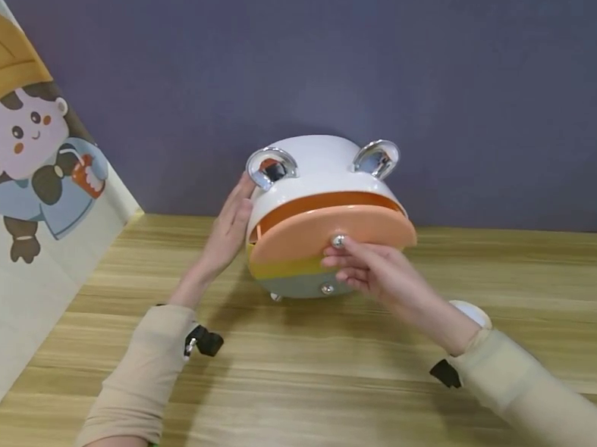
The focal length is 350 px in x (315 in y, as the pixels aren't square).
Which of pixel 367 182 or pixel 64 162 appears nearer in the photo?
pixel 367 182

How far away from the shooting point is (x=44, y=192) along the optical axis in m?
0.530

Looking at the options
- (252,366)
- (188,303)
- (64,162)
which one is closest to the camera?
(188,303)

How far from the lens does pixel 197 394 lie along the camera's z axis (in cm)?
47.2

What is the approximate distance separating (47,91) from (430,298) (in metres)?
0.609

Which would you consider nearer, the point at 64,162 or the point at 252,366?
the point at 252,366

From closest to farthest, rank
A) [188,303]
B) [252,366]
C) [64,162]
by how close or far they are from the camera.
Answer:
1. [188,303]
2. [252,366]
3. [64,162]

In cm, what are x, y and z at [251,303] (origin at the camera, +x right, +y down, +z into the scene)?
(-7.9, 15.1, 59.8)

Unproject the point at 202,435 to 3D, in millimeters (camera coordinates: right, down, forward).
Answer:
(-121, 298, 432)

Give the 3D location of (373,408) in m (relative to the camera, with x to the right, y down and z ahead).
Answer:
(0.098, 0.272, 0.452)

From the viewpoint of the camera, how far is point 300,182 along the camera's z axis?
0.455 metres

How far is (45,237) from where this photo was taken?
0.534 metres

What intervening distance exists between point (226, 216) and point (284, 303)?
20.9cm

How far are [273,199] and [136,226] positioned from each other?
1.381 ft

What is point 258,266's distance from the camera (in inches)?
18.06

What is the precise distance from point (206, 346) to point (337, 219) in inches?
9.95

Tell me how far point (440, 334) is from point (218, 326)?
0.346 m

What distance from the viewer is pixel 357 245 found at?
0.394m

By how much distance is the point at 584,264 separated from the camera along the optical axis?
0.645m

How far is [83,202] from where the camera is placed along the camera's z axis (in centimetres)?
61.8

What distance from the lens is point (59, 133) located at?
0.556 metres

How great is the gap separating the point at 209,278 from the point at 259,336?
0.157 metres
